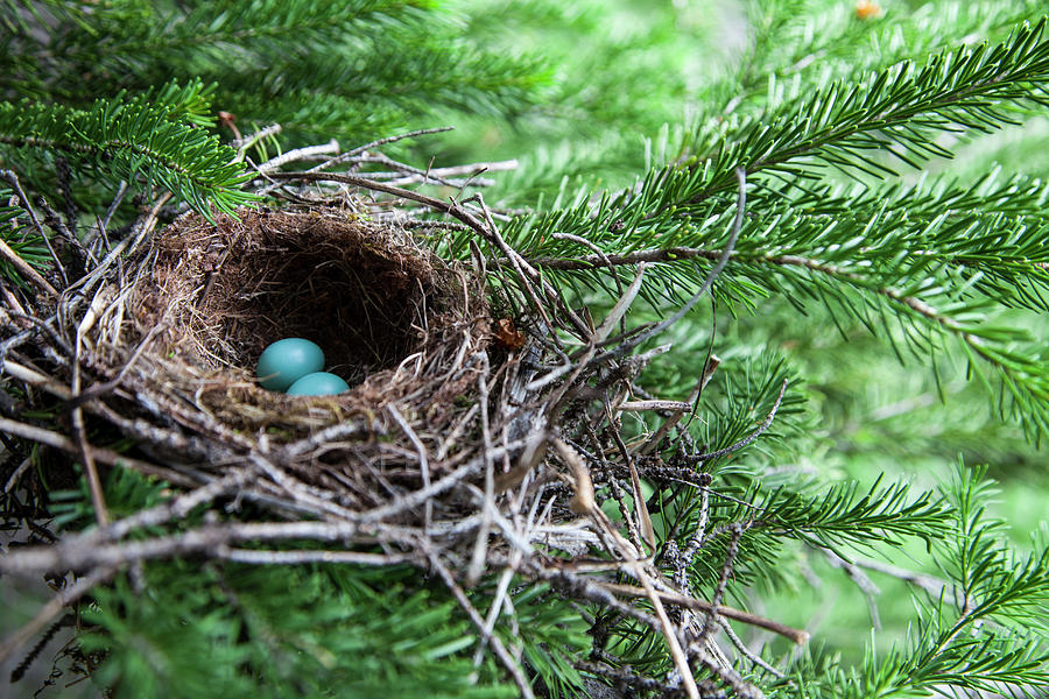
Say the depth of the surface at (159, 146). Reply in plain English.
About 18.1 cm from the camera.
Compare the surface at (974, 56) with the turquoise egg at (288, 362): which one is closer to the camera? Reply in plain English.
The surface at (974, 56) is closest.
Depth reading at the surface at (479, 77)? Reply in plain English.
Around 26.5 cm.
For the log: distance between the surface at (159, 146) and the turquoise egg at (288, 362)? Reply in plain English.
That's roughly 8.0 cm.
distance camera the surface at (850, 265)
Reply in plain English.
The depth is 16.7 cm.
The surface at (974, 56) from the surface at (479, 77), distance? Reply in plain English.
approx 15.2 cm
